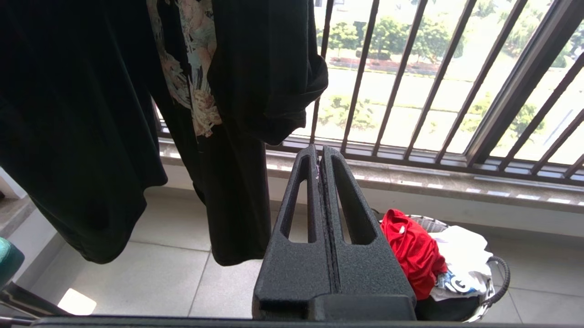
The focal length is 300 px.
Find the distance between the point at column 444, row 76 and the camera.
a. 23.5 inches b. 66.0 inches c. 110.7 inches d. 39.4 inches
d
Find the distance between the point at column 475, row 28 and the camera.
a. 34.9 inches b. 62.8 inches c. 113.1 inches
a
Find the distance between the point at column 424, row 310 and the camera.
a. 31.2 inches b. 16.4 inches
a
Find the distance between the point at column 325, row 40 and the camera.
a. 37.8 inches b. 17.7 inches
a
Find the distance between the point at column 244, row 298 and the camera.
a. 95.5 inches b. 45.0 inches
b
